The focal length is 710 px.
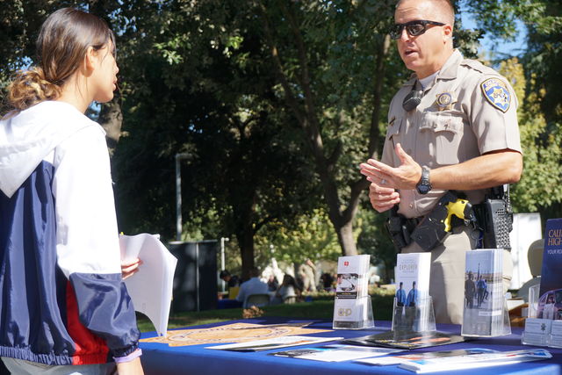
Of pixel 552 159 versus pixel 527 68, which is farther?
pixel 552 159

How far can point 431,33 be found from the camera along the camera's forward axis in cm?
336

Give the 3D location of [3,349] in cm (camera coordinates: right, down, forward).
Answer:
(-82, 48, 212)

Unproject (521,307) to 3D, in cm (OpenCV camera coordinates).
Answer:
(128, 64, 380)

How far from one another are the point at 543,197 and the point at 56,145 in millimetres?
31606

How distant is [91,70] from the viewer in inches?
94.0

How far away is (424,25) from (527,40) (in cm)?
1938

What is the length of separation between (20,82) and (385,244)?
5745 cm

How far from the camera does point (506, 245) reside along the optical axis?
10.2 ft

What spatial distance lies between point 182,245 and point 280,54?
563cm

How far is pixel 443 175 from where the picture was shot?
2.99m

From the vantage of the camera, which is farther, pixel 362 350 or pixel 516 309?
pixel 516 309

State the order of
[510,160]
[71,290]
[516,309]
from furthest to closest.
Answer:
[516,309]
[510,160]
[71,290]

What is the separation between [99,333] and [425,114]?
1.93m

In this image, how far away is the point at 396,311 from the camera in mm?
2730

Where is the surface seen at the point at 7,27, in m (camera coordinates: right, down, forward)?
(-5.00, -2.92, 13.02)

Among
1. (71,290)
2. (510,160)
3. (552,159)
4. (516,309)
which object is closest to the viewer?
(71,290)

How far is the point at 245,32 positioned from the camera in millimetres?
17844

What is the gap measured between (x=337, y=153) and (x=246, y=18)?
398cm

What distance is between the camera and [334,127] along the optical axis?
20.9m

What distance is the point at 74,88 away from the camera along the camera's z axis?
2371 millimetres

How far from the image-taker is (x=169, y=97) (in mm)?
23484
